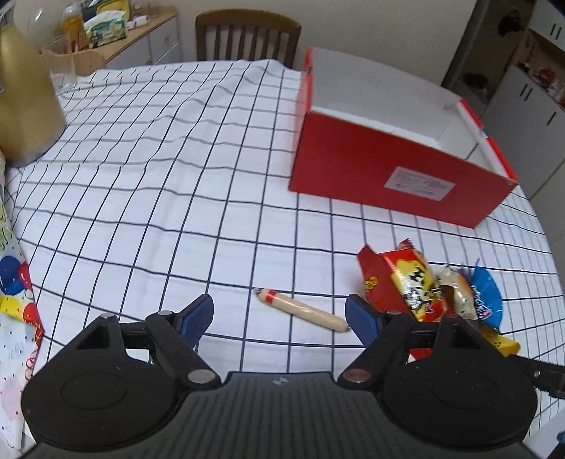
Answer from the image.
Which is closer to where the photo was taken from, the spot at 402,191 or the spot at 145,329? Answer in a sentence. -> Looking at the spot at 402,191 and the spot at 145,329, the camera sits closer to the spot at 145,329.
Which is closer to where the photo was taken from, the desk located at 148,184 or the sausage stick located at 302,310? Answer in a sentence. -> Looking at the desk located at 148,184 and the sausage stick located at 302,310, the camera sits closer to the sausage stick.
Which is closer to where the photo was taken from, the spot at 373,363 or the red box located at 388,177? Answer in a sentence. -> Looking at the spot at 373,363 and the red box located at 388,177, the camera sits closer to the spot at 373,363.
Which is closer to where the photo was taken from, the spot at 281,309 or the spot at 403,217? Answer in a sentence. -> Looking at the spot at 281,309 and the spot at 403,217, the camera sits closer to the spot at 281,309.
